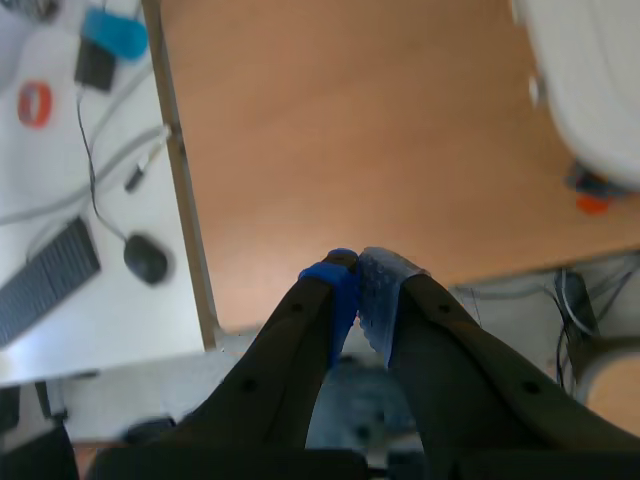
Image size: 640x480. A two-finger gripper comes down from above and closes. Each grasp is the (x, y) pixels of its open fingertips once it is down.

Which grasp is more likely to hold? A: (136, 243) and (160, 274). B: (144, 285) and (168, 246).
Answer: B

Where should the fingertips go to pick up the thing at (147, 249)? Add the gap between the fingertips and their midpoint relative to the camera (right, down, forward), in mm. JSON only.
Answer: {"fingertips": [[144, 287], [162, 238]], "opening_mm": 88, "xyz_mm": [-270, 25, 624]}

